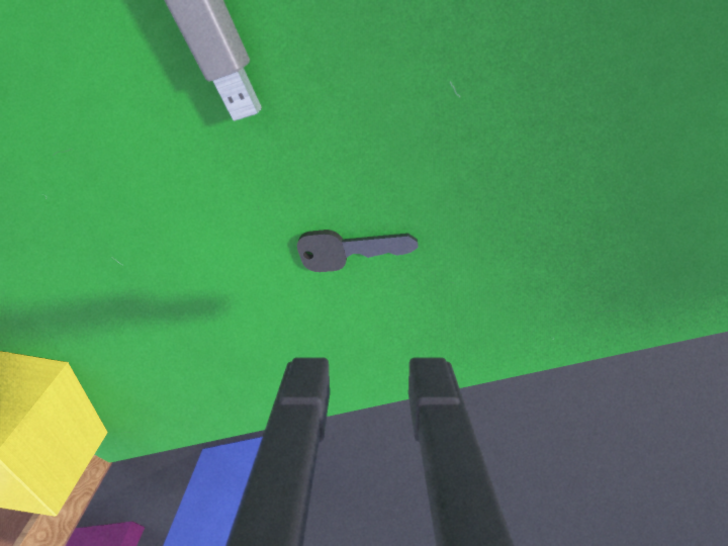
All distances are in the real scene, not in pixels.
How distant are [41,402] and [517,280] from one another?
24.6 cm

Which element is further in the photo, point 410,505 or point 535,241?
point 410,505

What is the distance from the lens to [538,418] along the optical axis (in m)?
1.281

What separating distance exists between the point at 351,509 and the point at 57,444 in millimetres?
1989

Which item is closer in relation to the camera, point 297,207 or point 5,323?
point 297,207

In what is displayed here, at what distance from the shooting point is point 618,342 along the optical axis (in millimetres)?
177

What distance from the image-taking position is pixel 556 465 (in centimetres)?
146.6

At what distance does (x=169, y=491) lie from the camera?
79.73 inches

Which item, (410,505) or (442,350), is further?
(410,505)

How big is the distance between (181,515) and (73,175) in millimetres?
1688

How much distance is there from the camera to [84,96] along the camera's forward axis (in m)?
0.129

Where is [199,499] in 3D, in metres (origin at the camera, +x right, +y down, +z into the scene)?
(-0.595, 0.822, 1.470)

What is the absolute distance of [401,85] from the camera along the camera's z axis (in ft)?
0.385

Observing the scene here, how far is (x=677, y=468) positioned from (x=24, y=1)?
6.211 ft

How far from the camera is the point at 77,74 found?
0.125 m

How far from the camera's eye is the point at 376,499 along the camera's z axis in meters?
1.832

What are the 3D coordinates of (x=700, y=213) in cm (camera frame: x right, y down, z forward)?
(11.1, -2.0, 13.4)
